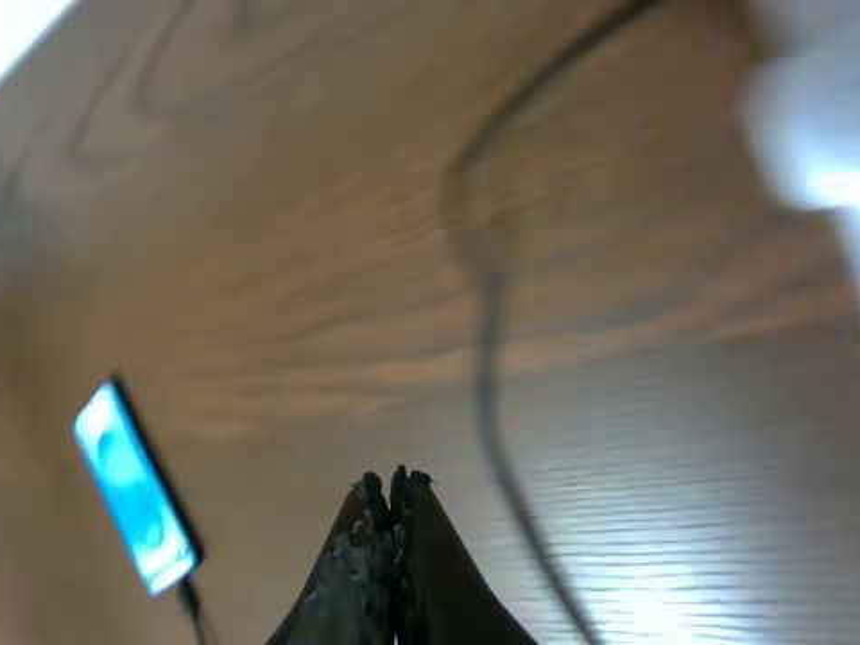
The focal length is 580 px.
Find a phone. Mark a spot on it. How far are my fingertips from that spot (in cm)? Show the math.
Where the fingertips would meet: at (369, 533), depth ~ 9.5 cm
Phone: at (144, 504), depth ~ 43.9 cm
Ahead = object depth - fingertip depth = 43.9 - 9.5 = 34.4 cm
Right of the fingertips ~ -17.1 cm
Down from the fingertips ~ 10.5 cm
Straight-line distance = sqrt(ahead**2 + right**2 + down**2) = sqrt(34.4**2 + (-17.1)**2 + 10.5**2) = 39.8 cm
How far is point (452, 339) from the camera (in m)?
0.296
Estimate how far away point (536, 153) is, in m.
0.265
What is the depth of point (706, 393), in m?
0.236
